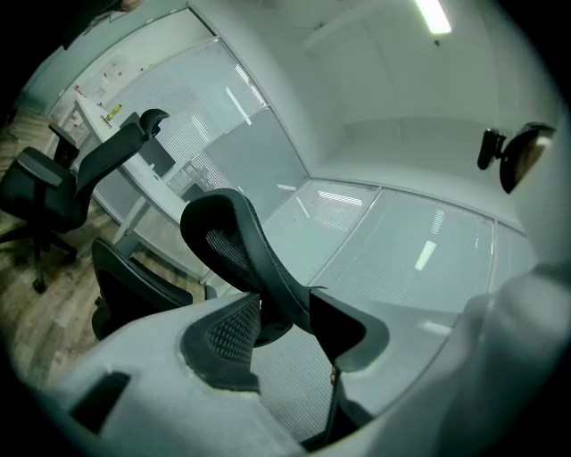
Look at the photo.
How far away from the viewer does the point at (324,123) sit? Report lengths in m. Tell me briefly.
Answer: The distance between the lens and the point at (324,123) is 2.01m.
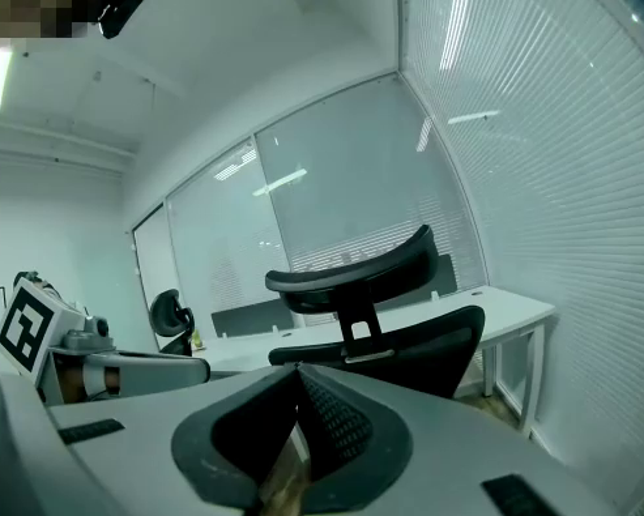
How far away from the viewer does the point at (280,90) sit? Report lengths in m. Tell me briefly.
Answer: The distance between the lens and the point at (280,90) is 1.43m.
